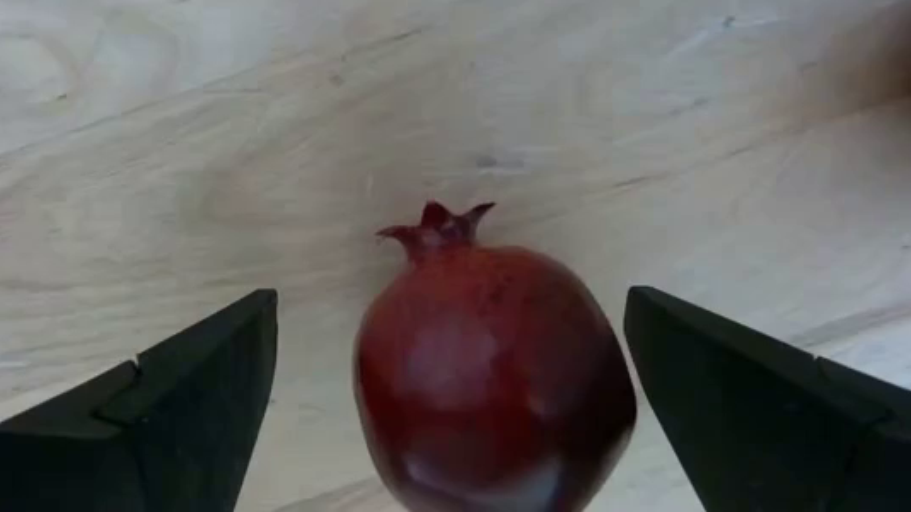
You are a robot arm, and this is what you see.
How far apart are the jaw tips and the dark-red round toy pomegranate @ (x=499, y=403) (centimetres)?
3.0 centimeters.
